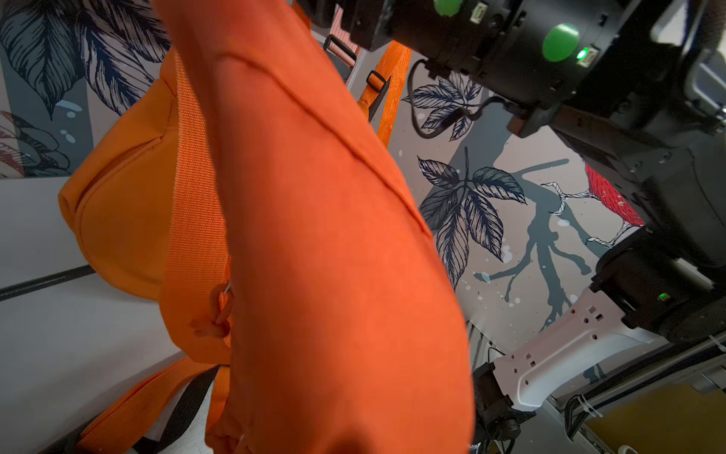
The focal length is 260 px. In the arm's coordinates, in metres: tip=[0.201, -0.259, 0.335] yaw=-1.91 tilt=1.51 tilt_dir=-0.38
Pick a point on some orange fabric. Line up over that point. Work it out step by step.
Orange fabric: at (122, 424)
Spot straight below the gripper: below the picture
Error right in the picture ≈ -0.115 m
Error up in the picture ≈ 0.065 m
Picture right, in the arm's axes = (cos(yaw), sin(yaw)) = (cos(-1.91), sin(-1.91)) = (-0.333, -0.943)
Picture up, in the arm's axes = (-sin(yaw), cos(yaw)) = (0.943, -0.333)
Move = error right × picture right + error up × picture up = -0.115 × (-0.333, -0.943) + 0.065 × (0.943, -0.333) = (0.100, 0.087) m
Target = tip + move = (0.201, -0.259) + (0.100, 0.087) = (0.301, -0.172) m
Distance to move = √(0.100² + 0.087²) = 0.133 m
Lined up already (within 0.02 m)? 0.133 ≥ 0.02, so no
